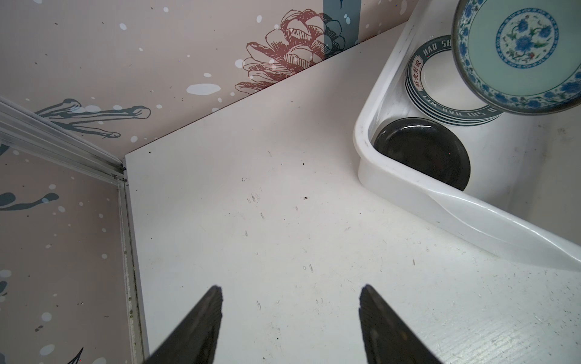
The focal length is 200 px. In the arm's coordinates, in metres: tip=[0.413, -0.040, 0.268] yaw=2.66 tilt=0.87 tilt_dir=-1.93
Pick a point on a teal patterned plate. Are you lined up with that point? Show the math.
Teal patterned plate: at (518, 53)
Where the gripper would land if lowered vertically: (309, 277)
Gap right in the image ≈ 0.274 m
Gap up in the image ≈ 0.237 m
Image right, in the arm's axes = (cos(yaw), sin(yaw)) = (cos(2.66), sin(2.66)) = (-0.886, 0.463)
Image up, in the arm's axes = (-sin(yaw), cos(yaw)) = (-0.463, -0.886)
Move = gap right × image right + gap up × image up = 0.274 × (-0.886, 0.463) + 0.237 × (-0.463, -0.886) = (-0.352, -0.083) m
Goal = tip + move = (0.413, -0.040) + (-0.352, -0.083) = (0.061, -0.123) m
Length of the move = √((-0.352)² + (-0.083)²) = 0.362 m
Lined up (within 0.02 m)? 0.362 ≥ 0.02, so no
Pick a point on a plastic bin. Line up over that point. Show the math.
Plastic bin: at (471, 214)
Where the gripper would land if lowered vertically: (309, 277)
Gap right in the image ≈ 0.171 m
Gap up in the image ≈ 0.058 m
Image right, in the arm's axes = (cos(yaw), sin(yaw)) = (cos(2.66), sin(2.66)) = (-0.886, 0.463)
Image up, in the arm's axes = (-sin(yaw), cos(yaw)) = (-0.463, -0.886)
Move = gap right × image right + gap up × image up = 0.171 × (-0.886, 0.463) + 0.058 × (-0.463, -0.886) = (-0.178, 0.028) m
Goal = tip + move = (0.413, -0.040) + (-0.178, 0.028) = (0.235, -0.012) m
Length of the move = √((-0.178)² + 0.028²) = 0.180 m
Lined up already (within 0.02 m)? 0.180 ≥ 0.02, so no
